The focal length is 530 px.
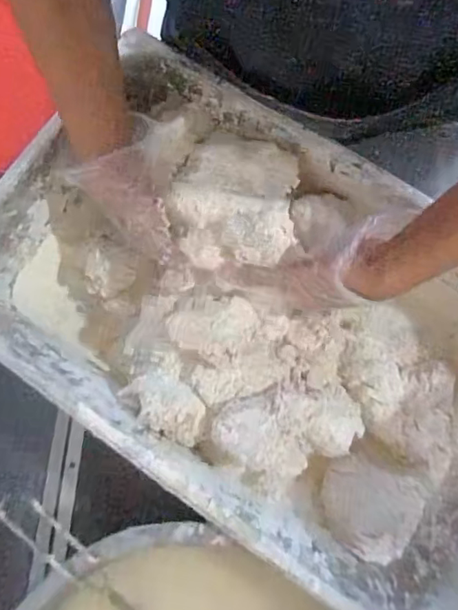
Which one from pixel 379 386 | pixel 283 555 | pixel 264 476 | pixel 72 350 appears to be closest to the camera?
pixel 283 555

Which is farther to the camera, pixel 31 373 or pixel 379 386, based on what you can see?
pixel 379 386

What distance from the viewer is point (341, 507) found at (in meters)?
0.549

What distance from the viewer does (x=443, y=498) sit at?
0.534 meters

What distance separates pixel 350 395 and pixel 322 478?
0.086 metres

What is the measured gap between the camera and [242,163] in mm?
513

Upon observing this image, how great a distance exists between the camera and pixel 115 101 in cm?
46.2

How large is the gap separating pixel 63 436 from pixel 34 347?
140 mm

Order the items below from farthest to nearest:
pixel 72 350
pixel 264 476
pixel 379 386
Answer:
pixel 72 350 → pixel 379 386 → pixel 264 476

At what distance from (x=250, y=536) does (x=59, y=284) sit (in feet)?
1.116

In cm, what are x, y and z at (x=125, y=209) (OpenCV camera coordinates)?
(-9.7, -9.2, 49.2)

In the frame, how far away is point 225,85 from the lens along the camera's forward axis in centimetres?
48.6

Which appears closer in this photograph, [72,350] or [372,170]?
[372,170]

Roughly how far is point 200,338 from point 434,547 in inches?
10.94

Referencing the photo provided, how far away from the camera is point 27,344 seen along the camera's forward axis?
505mm

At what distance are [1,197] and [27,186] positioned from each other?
0.028 m

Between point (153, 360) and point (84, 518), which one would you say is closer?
point (153, 360)

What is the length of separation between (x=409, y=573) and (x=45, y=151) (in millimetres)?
512

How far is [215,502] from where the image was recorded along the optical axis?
1.473ft

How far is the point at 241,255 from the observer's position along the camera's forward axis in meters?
0.481

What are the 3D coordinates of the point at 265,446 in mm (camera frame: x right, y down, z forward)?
(32, 114, 473)

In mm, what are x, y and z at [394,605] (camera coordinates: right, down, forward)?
(136, 238, 473)

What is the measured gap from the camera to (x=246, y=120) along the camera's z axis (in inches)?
20.46
